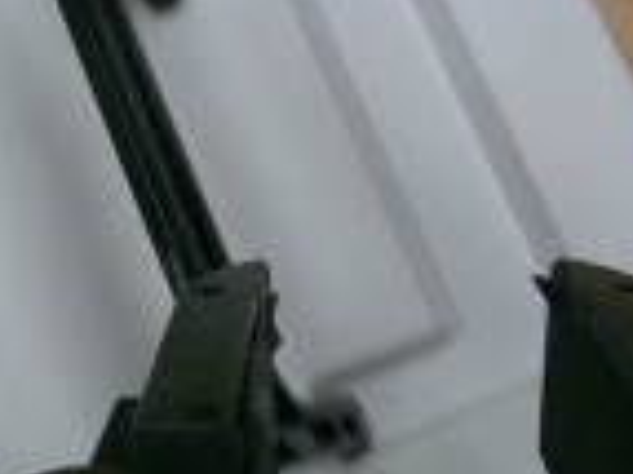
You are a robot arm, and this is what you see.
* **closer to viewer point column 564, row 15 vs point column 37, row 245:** point column 37, row 245
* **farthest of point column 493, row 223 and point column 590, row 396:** point column 493, row 223
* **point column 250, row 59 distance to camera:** 22.2 cm
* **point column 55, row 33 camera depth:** 21.5 cm
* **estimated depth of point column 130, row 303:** 19.6 cm
